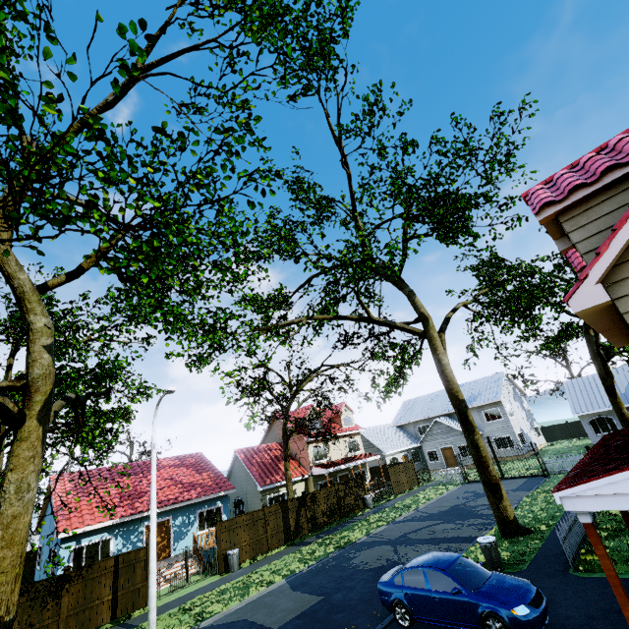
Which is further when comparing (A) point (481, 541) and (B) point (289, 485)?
(B) point (289, 485)

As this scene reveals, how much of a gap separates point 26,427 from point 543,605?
1174 centimetres

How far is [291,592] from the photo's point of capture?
43.9ft

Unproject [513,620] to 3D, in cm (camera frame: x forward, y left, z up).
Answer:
(734, -464, -714)

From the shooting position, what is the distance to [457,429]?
119 feet

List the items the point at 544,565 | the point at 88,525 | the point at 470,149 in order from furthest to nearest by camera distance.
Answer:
the point at 88,525 > the point at 470,149 > the point at 544,565

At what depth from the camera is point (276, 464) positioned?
94.4 feet

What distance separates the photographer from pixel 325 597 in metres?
12.2

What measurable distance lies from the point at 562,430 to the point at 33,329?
2173 inches

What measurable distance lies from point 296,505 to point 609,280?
74.6ft

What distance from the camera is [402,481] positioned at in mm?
30547

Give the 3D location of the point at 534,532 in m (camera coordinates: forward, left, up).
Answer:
(13.77, -9.61, -9.53)

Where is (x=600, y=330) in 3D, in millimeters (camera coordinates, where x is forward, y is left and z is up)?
(7207, -6543, -372)

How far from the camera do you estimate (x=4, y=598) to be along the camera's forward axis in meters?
4.17

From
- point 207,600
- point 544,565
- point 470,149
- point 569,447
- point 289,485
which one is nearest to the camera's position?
point 544,565

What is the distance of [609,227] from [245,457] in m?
29.2

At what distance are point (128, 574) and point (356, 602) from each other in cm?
1111

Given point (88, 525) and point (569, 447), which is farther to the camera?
point (569, 447)

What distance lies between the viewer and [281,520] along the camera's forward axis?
68.6 feet

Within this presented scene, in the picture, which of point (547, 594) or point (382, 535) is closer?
point (547, 594)

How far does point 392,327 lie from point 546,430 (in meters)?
40.2

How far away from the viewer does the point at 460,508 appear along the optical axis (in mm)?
20609

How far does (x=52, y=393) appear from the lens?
5.73m
